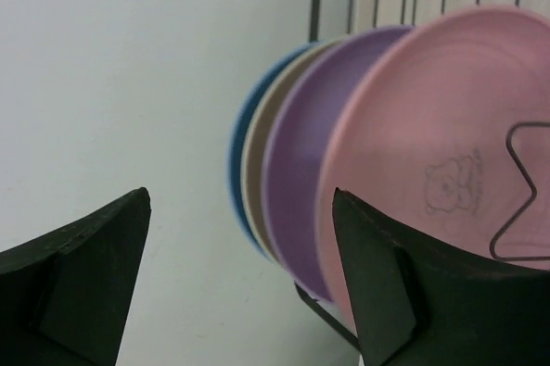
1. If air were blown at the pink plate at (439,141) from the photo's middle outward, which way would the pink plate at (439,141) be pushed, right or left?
right
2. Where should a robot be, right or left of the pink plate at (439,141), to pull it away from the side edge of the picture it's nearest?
left
